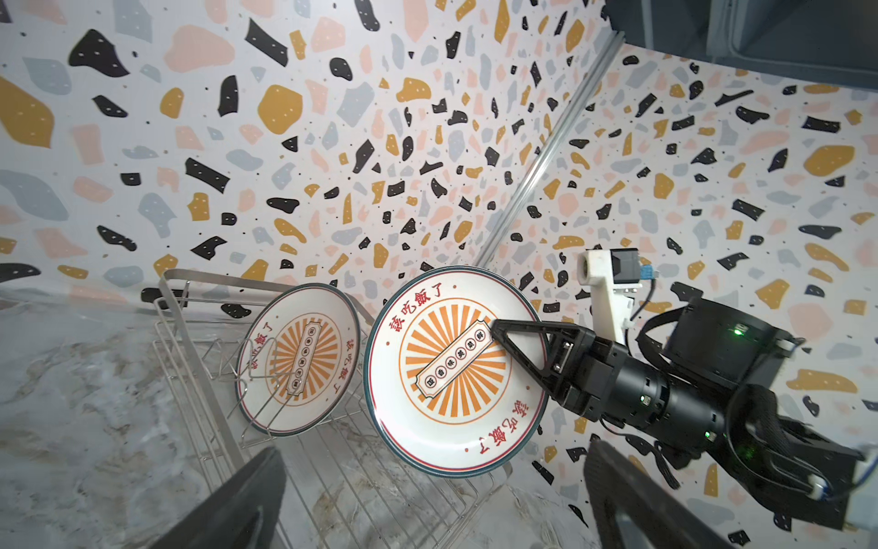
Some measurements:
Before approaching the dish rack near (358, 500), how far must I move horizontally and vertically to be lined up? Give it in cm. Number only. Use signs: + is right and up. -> -9.0, -29.8
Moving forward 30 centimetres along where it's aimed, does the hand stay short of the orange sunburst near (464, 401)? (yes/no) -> No.
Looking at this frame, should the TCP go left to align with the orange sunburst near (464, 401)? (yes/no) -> No.
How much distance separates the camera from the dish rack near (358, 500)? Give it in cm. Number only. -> 37.7
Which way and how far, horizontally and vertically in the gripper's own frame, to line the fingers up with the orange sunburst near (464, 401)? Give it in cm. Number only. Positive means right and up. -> 3.3, -13.6
